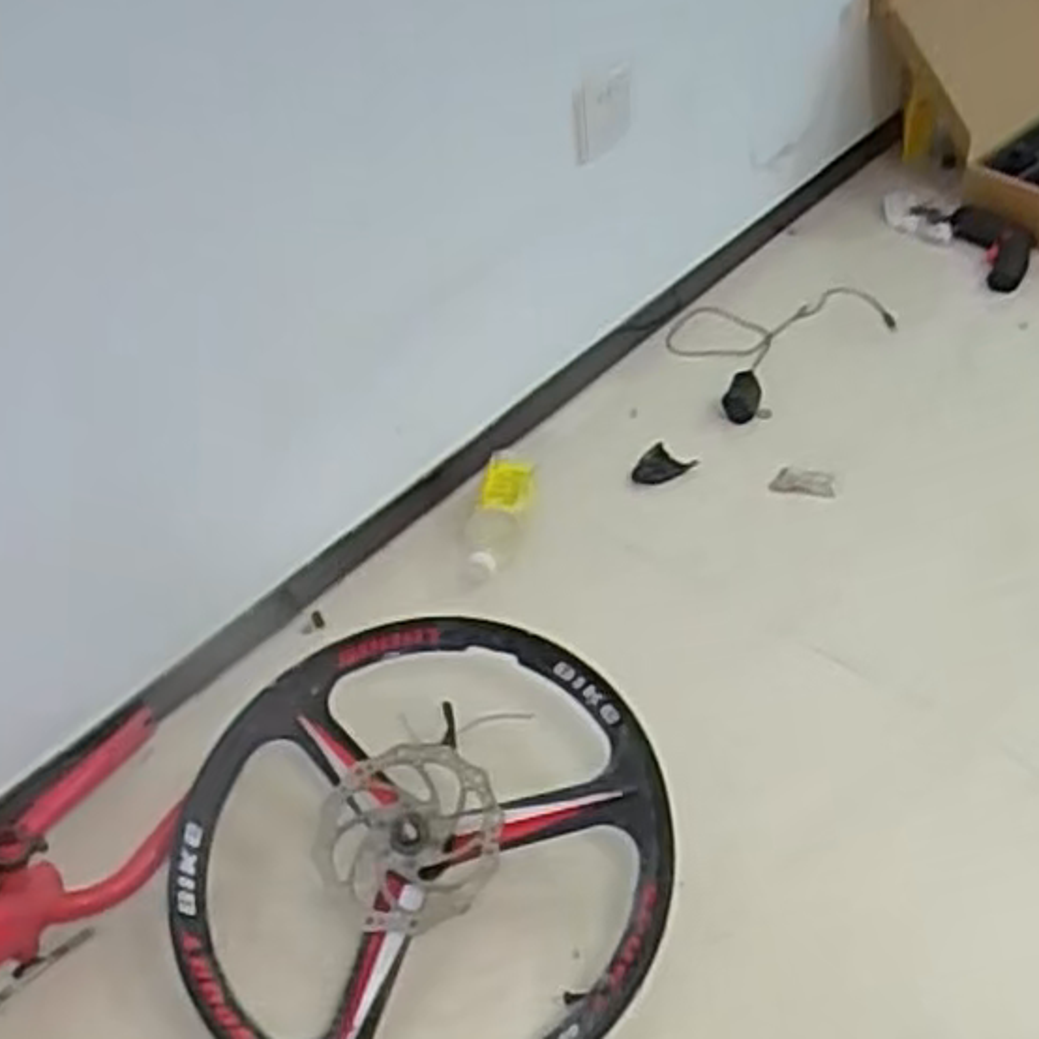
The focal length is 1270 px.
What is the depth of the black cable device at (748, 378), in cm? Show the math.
Edge pixels: (724, 417), (891, 311)
True size ~ 25.8 cm
Size in pixels = sqrt((891 - 724)**2 + (417 - 311)**2) = 198 px
Depth = focal length * true size / size in pixels = 1270 * 25.8 / 198 = 165.5 cm
